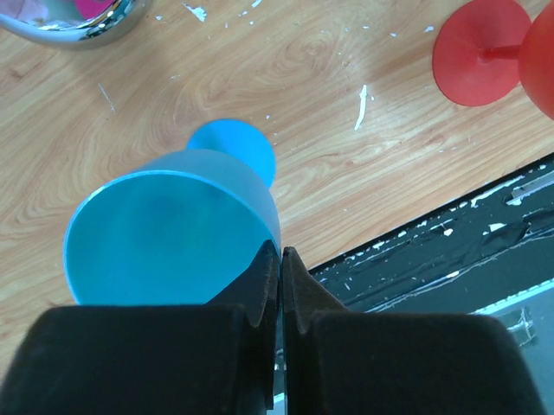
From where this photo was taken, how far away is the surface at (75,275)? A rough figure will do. About 12 centimetres.
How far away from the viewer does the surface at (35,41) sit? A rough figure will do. Looks like 24 centimetres.
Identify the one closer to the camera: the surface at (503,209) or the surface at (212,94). Going with the surface at (212,94).
